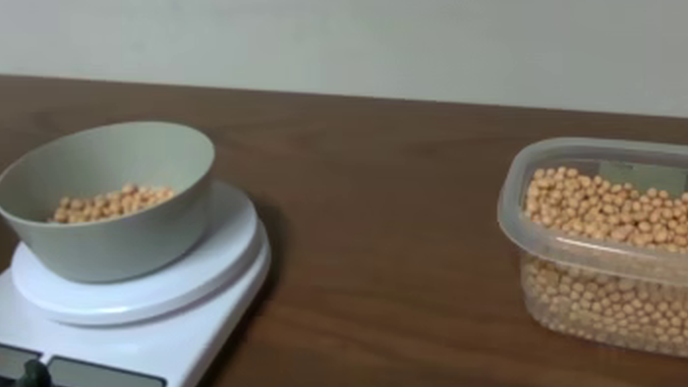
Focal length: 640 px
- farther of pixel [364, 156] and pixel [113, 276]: pixel [364, 156]
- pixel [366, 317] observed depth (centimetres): 36.8
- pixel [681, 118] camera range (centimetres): 56.1
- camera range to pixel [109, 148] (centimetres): 41.2
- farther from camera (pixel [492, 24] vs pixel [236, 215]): pixel [492, 24]
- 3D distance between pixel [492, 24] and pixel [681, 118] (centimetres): 19.0
